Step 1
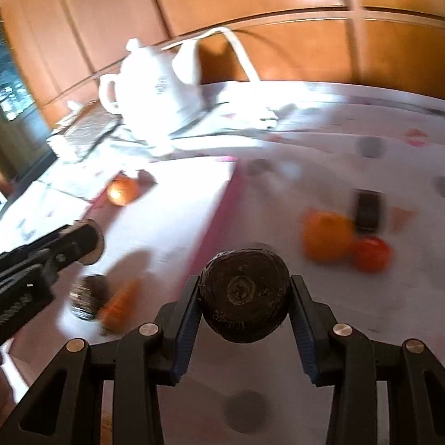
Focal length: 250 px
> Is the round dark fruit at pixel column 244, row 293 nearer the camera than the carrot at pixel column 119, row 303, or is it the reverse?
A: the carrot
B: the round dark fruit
B: the round dark fruit
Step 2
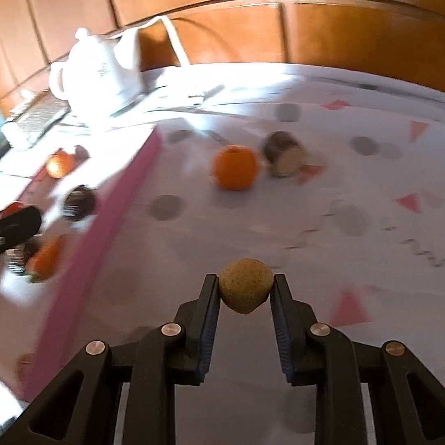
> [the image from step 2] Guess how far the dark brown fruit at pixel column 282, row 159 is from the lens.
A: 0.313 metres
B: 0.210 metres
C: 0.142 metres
B: 0.210 metres
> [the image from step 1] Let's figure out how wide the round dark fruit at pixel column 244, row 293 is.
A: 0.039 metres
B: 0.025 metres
A: 0.039 metres
